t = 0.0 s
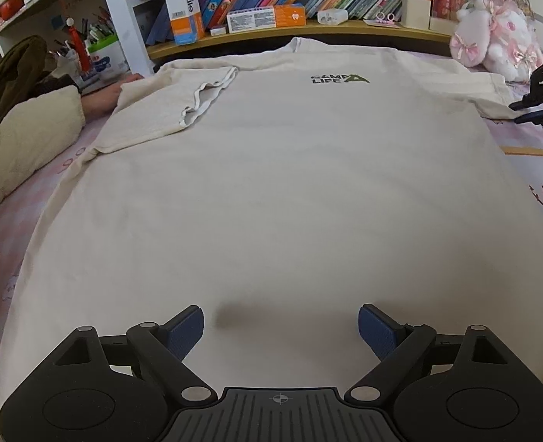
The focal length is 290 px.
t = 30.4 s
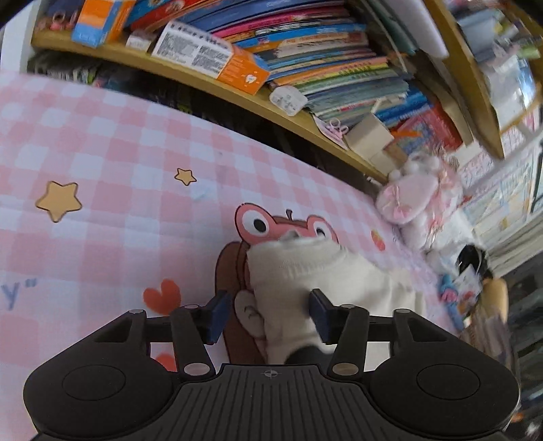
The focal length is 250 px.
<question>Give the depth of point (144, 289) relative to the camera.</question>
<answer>That's 124 millimeters.</answer>
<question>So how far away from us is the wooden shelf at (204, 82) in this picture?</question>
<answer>249 millimeters, roughly.</answer>
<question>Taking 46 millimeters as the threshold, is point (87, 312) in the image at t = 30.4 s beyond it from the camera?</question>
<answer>yes</answer>
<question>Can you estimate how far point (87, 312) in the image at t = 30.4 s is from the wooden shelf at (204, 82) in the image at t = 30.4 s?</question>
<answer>The distance is about 264 millimeters.</answer>
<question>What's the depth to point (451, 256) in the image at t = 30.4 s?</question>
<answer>The depth is 504 millimeters.</answer>
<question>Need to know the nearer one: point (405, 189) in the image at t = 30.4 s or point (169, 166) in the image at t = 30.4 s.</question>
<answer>The nearer one is point (169, 166) in the image at t = 30.4 s.</answer>
